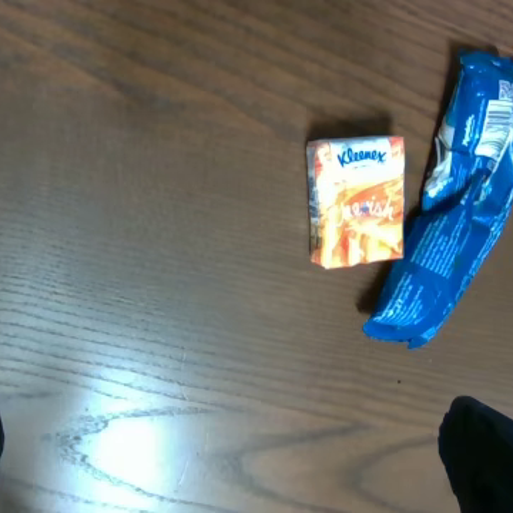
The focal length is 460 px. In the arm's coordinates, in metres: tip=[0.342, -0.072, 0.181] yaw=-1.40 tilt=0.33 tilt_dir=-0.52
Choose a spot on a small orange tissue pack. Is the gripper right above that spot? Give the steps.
Small orange tissue pack: at (355, 166)
Going straight down, the gripper lands at: (147, 251)
Offset right in the image ~ 0.115 m
Offset up in the image ~ 0.051 m
Image right, in the arm's axes = (cos(yaw), sin(yaw)) = (cos(-1.40), sin(-1.40)) = (0.170, -0.985)
Image up, in the arm's axes = (-sin(yaw), cos(yaw)) = (0.985, 0.170)
Move = offset right * image right + offset up * image up = 0.115 * (0.170, -0.985) + 0.051 * (0.985, 0.170) = (0.070, -0.105) m
Goal = tip + move = (0.342, -0.072) + (0.070, -0.105) = (0.412, -0.177) m
Length of the move = sqrt(0.070**2 + (-0.105)**2) = 0.126 m
Lined up (within 0.02 m)? 0.126 >= 0.02, so no
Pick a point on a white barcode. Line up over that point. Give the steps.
White barcode: at (498, 128)
Going straight down, the gripper lands at: (147, 251)
Offset right in the image ~ 0.205 m
Offset up in the image ~ 0.074 m
Image right, in the arm's axes = (cos(yaw), sin(yaw)) = (cos(-1.40), sin(-1.40)) = (0.170, -0.985)
Image up, in the arm's axes = (-sin(yaw), cos(yaw)) = (0.985, 0.170)
Move = offset right * image right + offset up * image up = 0.205 * (0.170, -0.985) + 0.074 * (0.985, 0.170) = (0.108, -0.189) m
Goal = tip + move = (0.342, -0.072) + (0.108, -0.189) = (0.450, -0.261) m
Length of the move = sqrt(0.108**2 + (-0.189)**2) = 0.218 m
Lined up before moving (within 0.02 m)? 0.218 >= 0.02, so no
